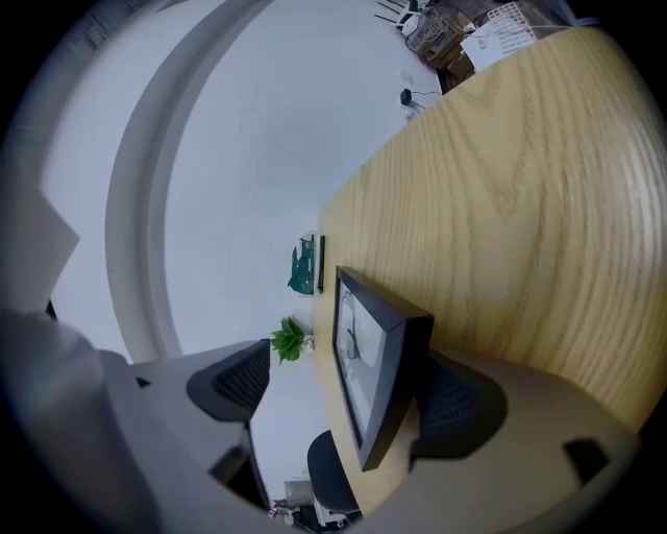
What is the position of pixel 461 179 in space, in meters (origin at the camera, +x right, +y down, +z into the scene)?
(0.073, -0.051, 0.071)

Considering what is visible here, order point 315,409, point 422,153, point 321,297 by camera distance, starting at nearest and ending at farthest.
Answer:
point 422,153 < point 321,297 < point 315,409

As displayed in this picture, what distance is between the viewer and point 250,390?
65 mm

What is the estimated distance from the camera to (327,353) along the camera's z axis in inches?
14.49

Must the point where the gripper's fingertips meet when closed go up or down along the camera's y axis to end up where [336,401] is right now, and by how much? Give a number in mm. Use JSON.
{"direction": "down", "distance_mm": 253}

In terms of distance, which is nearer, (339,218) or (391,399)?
(391,399)

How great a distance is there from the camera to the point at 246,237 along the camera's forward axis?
0.496m

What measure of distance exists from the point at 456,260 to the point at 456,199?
0.036 metres

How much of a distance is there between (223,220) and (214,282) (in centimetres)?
22.3

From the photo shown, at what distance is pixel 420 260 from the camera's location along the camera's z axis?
0.352 ft

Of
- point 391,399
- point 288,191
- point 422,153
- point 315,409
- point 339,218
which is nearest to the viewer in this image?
point 391,399

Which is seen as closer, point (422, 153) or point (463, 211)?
point (463, 211)

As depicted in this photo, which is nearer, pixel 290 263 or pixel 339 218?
pixel 339 218

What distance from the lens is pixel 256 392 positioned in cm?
7.1

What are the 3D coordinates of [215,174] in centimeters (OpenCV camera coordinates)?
(-42.3, -32.0, 42.4)

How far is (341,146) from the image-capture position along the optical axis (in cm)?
52.2

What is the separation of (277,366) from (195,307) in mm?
420

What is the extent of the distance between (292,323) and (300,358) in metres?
0.186

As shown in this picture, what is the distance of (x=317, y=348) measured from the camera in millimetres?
510

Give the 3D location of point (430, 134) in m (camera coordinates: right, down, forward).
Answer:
(0.071, -0.099, 0.087)

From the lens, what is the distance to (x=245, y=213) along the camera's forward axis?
1.577 feet

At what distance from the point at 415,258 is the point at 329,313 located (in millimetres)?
282

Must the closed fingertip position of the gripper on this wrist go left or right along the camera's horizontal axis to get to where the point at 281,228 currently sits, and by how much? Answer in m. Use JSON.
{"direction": "left", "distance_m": 0.182}

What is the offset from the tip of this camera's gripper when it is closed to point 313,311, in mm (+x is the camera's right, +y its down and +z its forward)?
(-82, 121, 485)

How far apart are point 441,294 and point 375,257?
0.090 metres

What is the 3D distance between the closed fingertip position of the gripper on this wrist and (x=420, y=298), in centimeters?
7.5

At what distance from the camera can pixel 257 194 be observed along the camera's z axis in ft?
1.575
